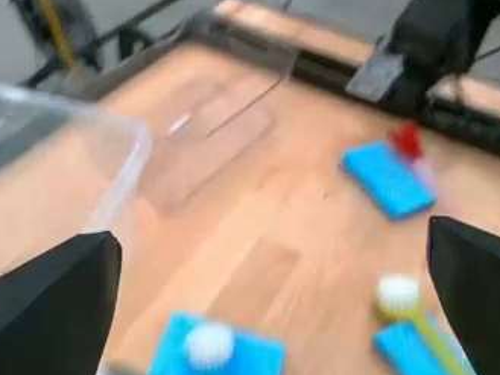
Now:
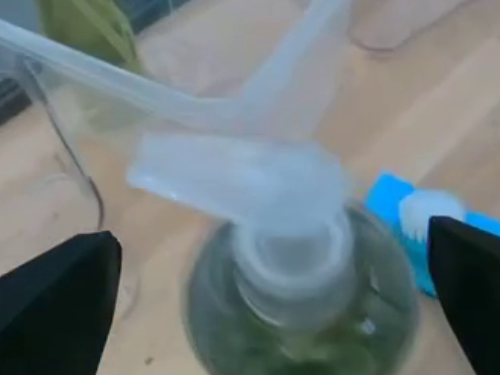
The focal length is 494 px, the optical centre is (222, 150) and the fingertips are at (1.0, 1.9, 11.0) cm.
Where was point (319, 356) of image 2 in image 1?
out of view
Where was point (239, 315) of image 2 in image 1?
out of view
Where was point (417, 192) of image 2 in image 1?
[200, 324]
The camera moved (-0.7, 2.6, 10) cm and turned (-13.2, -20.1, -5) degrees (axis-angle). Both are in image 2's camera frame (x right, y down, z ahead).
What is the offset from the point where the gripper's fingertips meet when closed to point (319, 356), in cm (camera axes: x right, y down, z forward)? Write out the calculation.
Match in image 1: out of view, so can't triangulate
Depth by eye ≈ 11.1 cm
Right of the camera = (x − centre x) × depth ÷ focal length = (319 − 222) × 11.1 ÷ 494 = 2.2 cm
Down from the camera = (y − centre y) × depth ÷ focal length = (356 − 150) × 11.1 ÷ 494 = 4.6 cm
From the fingertips = (right, down, depth) − fingertips = (2.2, 4.6, 11.1) − (1.0, 1.9, 11.0) = (1.2, 2.7, 0.1) cm
Is that point where the fingertips would close? no
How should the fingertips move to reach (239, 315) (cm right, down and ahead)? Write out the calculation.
Match in image 1: out of view, so can't triangulate
Depth by eye ≈ 11.2 cm
Right of the camera = (x − centre x) × depth ÷ focal length = (239 − 222) × 11.2 ÷ 494 = 0.4 cm
Down from the camera = (y − centre y) × depth ÷ focal length = (315 − 150) × 11.2 ÷ 494 = 3.7 cm
From the fingertips = (right, down, depth) − fingertips = (0.4, 3.7, 11.2) − (1.0, 1.9, 11.0) = (-0.6, 1.8, 0.2) cm
Is that point where the fingertips would close? no
